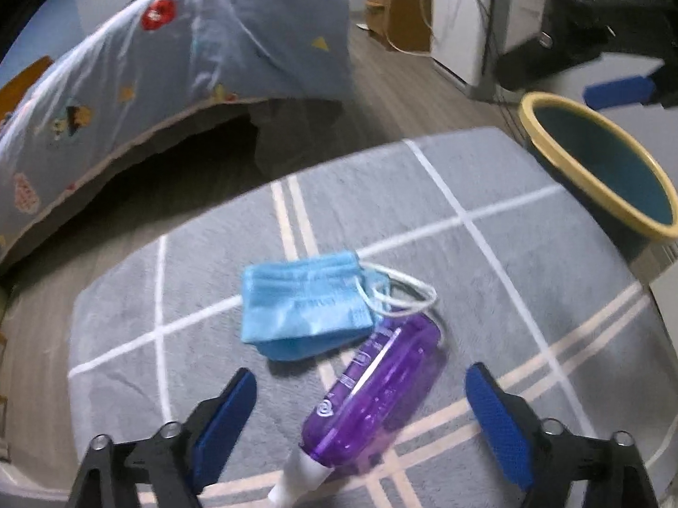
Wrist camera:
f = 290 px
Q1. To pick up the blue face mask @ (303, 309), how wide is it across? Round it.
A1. 6 centimeters

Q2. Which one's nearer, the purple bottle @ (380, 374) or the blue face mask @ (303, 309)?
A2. The purple bottle

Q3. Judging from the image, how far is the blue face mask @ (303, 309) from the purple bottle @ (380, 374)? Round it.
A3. 6 centimeters

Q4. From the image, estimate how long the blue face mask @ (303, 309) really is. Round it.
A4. 9 centimeters

